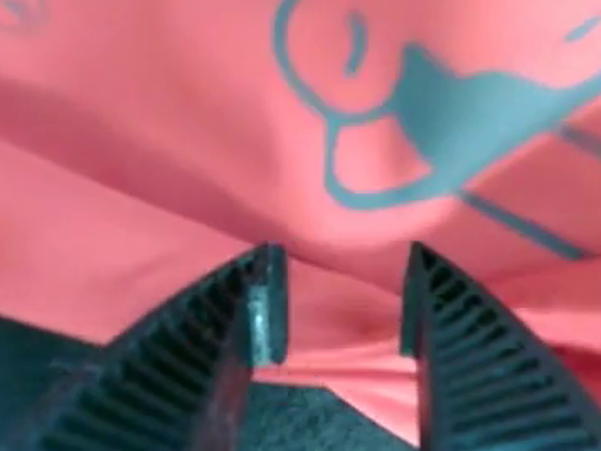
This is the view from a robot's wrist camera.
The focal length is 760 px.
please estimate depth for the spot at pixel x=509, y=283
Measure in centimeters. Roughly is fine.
14 cm.
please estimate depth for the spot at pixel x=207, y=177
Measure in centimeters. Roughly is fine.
14 cm.
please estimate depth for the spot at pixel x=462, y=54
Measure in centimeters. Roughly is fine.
13 cm.
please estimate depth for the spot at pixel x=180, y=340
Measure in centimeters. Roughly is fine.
11 cm.
